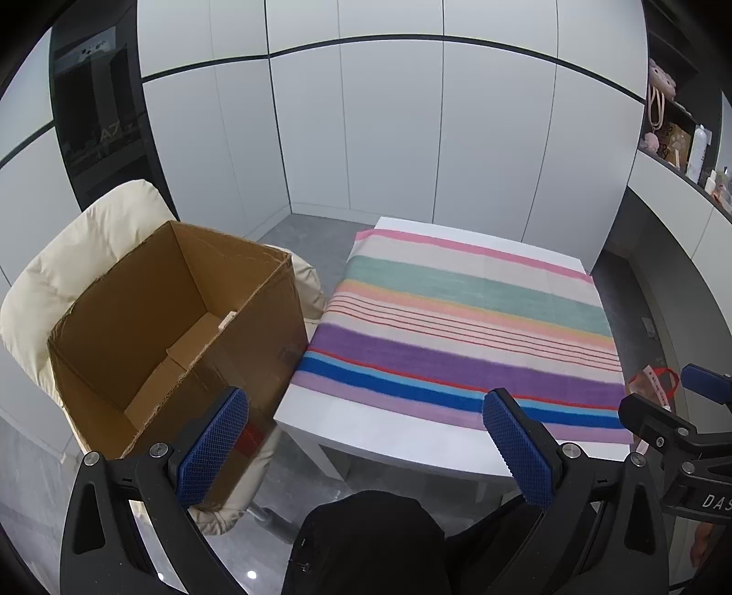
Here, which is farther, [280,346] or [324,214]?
[324,214]

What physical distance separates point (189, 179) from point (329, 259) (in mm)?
772

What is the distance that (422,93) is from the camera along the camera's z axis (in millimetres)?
926

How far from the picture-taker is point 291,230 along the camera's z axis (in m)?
1.551

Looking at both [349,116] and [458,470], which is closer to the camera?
[458,470]

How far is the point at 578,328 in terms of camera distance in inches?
16.48

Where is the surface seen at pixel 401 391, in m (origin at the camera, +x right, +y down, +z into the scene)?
(0.050, 0.110, 0.365)

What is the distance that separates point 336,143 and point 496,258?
110.7 centimetres

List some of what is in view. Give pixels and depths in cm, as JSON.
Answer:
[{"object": "cardboard box", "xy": [179, 330], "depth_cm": 46.0}]

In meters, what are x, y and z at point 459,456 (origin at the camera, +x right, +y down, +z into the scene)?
(0.117, 0.180, 0.297)

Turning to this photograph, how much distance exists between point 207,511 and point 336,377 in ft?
0.895

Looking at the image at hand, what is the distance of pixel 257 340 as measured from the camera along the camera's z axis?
283 mm

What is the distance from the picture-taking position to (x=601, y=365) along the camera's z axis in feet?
1.176

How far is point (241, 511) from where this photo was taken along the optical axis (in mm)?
301

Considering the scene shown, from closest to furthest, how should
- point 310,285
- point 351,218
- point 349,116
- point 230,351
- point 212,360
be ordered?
1. point 212,360
2. point 230,351
3. point 310,285
4. point 349,116
5. point 351,218

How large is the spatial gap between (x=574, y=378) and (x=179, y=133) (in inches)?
56.52

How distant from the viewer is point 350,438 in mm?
322

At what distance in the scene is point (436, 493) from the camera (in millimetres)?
635
